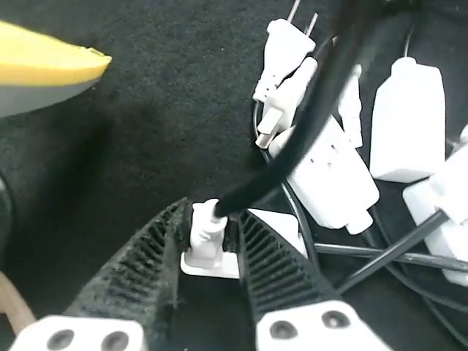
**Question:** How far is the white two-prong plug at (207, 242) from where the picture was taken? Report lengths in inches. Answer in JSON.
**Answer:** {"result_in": 4.8}

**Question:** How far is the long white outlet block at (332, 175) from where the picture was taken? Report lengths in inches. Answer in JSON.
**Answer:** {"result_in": 5.5}

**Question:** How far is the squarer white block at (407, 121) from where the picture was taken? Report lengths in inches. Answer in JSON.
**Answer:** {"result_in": 5.5}

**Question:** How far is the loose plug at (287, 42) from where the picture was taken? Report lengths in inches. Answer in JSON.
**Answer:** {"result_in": 6.2}

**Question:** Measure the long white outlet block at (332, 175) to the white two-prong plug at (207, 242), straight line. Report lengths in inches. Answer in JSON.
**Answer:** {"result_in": 2.4}

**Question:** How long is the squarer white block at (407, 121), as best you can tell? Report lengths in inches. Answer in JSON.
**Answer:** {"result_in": 2.2}

